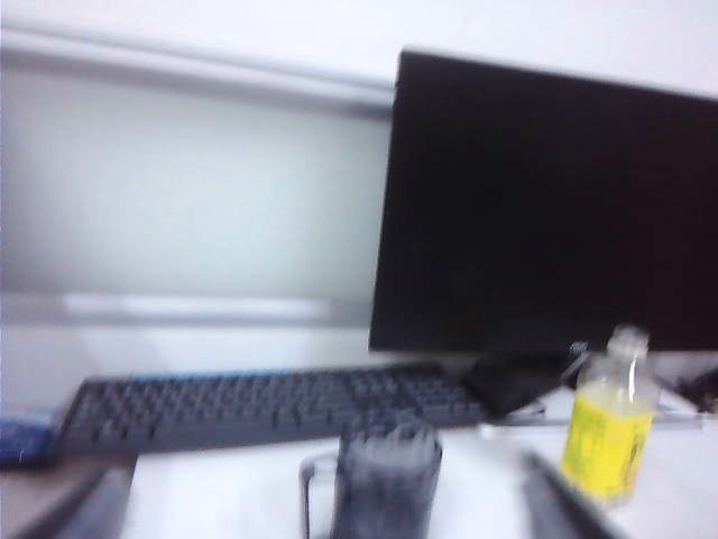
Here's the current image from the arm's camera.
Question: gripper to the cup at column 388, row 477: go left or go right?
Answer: I'm going with right.

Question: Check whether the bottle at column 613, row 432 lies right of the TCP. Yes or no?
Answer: Yes

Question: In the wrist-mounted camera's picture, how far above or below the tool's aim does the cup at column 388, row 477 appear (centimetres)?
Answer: Roughly 20.7 centimeters down.

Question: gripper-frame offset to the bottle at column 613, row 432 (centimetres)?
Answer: Move 22.3 centimeters right, 26.6 centimeters down and 26.4 centimeters forward.

